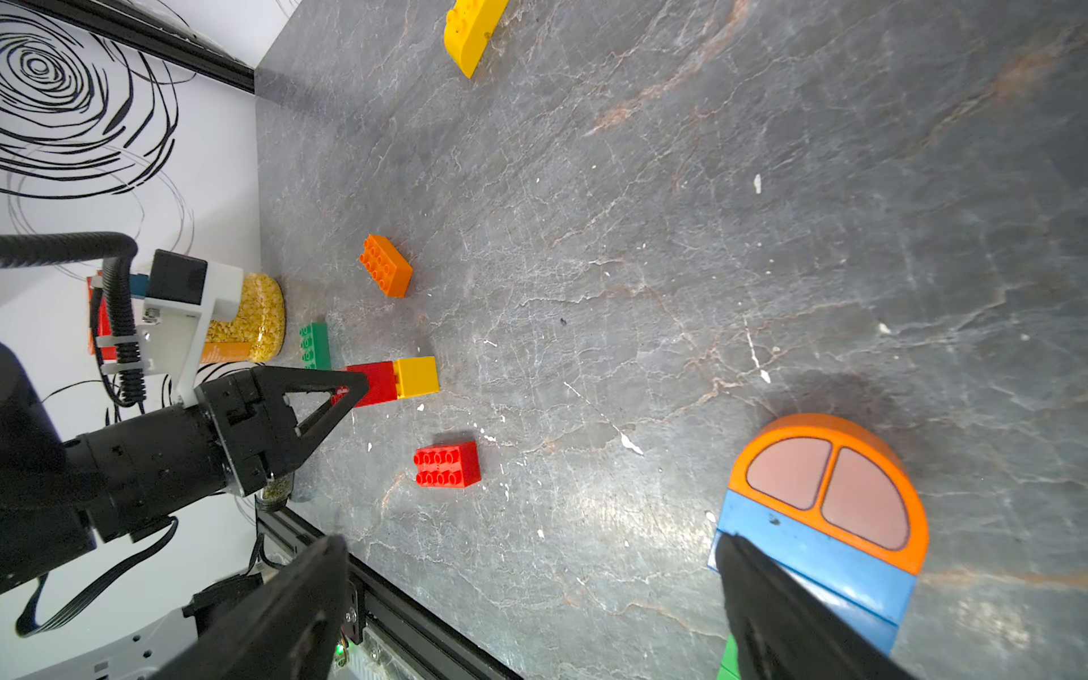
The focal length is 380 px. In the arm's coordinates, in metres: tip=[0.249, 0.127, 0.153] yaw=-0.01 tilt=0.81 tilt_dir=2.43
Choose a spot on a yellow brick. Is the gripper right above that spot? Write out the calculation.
Yellow brick: at (417, 372)
Going straight down, the gripper lands at: (702, 444)
Error right in the image: about -0.236 m
Error up in the image: about 0.027 m
Image right, in the arm's axes = (cos(yaw), sin(yaw)) = (cos(-0.01), sin(-0.01)) = (1.000, -0.010)
Image up, in the arm's axes = (-sin(yaw), cos(yaw)) = (0.010, 1.000)
Move = error right * image right + error up * image up = -0.236 * (1.000, -0.010) + 0.027 * (0.010, 1.000) = (-0.236, 0.029) m
Target = tip + move = (0.249, 0.127) + (-0.236, 0.029) = (0.013, 0.156) m
Distance to move = sqrt((-0.236)^2 + 0.029^2) = 0.238 m
Lined up (within 0.02 m)? 0.238 >= 0.02, so no
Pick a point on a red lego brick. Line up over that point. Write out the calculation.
Red lego brick: at (447, 466)
Going straight down, the gripper lands at: (702, 444)
Error right in the image: about -0.200 m
Error up in the image: about -0.046 m
Image right, in the arm's axes = (cos(yaw), sin(yaw)) = (cos(-0.01), sin(-0.01)) = (1.000, -0.010)
Image up, in the arm's axes = (-sin(yaw), cos(yaw)) = (0.010, 1.000)
Move = error right * image right + error up * image up = -0.200 * (1.000, -0.010) + (-0.046) * (0.010, 1.000) = (-0.200, -0.044) m
Target = tip + move = (0.249, 0.127) + (-0.200, -0.044) = (0.049, 0.083) m
Distance to move = sqrt((-0.200)^2 + (-0.044)^2) = 0.205 m
Lined up already (within 0.02 m)? 0.205 >= 0.02, so no
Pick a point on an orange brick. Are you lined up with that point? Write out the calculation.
Orange brick: at (387, 265)
Going straight down, the gripper lands at: (702, 444)
Error right in the image: about -0.281 m
Error up in the image: about 0.121 m
Image right, in the arm's axes = (cos(yaw), sin(yaw)) = (cos(-0.01), sin(-0.01)) = (1.000, -0.010)
Image up, in the arm's axes = (-sin(yaw), cos(yaw)) = (0.010, 1.000)
Move = error right * image right + error up * image up = -0.281 * (1.000, -0.010) + 0.121 * (0.010, 1.000) = (-0.280, 0.124) m
Target = tip + move = (0.249, 0.127) + (-0.280, 0.124) = (-0.031, 0.251) m
Distance to move = sqrt((-0.280)^2 + 0.124^2) = 0.306 m
Lined up (within 0.02 m)? 0.306 >= 0.02, so no
